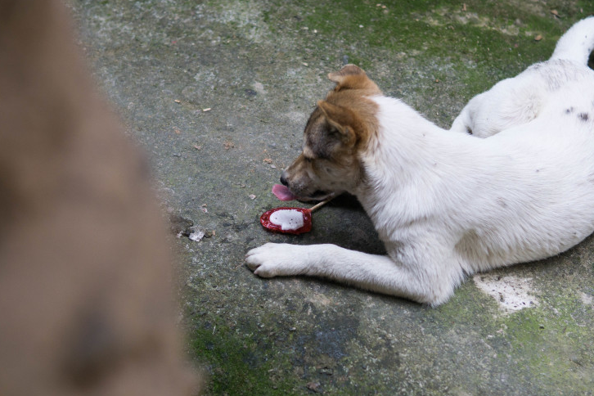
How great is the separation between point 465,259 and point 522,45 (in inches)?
119

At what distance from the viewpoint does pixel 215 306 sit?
332 cm

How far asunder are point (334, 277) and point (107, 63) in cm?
293

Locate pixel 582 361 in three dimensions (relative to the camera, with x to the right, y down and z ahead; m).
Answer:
(1.67, 0.96, 3.31)

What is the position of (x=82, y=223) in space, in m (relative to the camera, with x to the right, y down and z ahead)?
(-0.34, 0.04, 0.92)

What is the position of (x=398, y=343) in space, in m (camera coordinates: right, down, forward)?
(0.59, 0.84, 3.27)

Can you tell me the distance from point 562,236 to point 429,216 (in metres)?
0.98

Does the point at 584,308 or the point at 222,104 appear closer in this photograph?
the point at 584,308

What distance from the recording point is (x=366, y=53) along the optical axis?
5.38 metres

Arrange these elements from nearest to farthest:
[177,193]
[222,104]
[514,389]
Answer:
1. [514,389]
2. [177,193]
3. [222,104]

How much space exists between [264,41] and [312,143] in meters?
2.15

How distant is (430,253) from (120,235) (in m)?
2.74

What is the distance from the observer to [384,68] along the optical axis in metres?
5.28

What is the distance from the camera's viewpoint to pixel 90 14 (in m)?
5.47

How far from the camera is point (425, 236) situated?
345 centimetres

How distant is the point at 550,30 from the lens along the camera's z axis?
19.4ft

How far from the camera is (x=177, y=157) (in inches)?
167

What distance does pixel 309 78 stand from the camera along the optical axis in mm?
5069

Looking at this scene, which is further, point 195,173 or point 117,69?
point 117,69

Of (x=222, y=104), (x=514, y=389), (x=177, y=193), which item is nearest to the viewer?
(x=514, y=389)

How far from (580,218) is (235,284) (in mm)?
2278

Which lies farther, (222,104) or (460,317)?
(222,104)

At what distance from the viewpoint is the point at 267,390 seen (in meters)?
3.01
